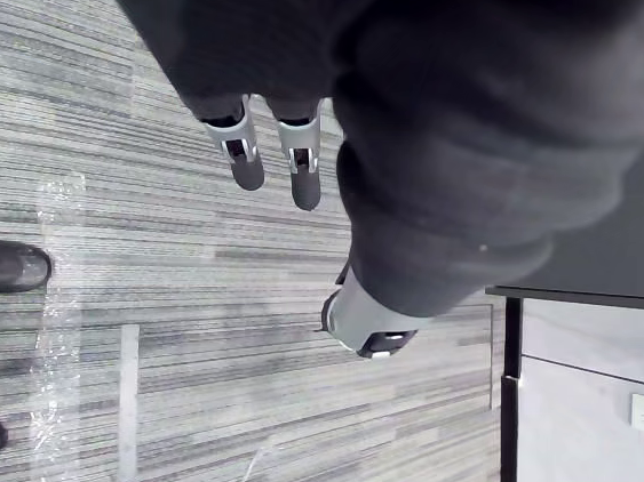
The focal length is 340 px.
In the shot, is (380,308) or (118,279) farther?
(118,279)

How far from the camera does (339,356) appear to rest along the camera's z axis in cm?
75.6

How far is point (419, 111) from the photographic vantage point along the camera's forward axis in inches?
2.18

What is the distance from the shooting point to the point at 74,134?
53.9 cm

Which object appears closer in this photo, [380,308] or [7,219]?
[380,308]

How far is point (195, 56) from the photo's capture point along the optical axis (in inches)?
3.26

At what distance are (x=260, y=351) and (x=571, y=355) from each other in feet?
2.767

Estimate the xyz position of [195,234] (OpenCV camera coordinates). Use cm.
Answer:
(-21.6, -1.1, 61.5)

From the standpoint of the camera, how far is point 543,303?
96.8cm

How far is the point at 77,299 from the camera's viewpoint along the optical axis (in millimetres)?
525

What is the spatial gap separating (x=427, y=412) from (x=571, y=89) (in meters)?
1.010

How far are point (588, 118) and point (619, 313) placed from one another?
1069mm

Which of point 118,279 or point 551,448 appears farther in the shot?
point 551,448

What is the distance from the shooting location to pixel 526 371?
997 mm

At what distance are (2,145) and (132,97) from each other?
18.2 centimetres

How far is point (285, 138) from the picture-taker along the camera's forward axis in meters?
0.156

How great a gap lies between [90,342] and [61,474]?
182mm

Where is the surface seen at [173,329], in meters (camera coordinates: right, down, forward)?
(-0.242, 0.146, 0.587)

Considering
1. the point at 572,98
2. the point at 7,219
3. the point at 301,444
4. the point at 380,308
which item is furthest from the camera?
the point at 301,444

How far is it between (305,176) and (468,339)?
3.334 ft

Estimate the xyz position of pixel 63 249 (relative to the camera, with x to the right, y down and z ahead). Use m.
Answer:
(-0.366, 0.013, 0.522)

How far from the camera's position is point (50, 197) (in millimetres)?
519

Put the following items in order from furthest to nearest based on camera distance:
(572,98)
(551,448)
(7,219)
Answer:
(551,448), (7,219), (572,98)
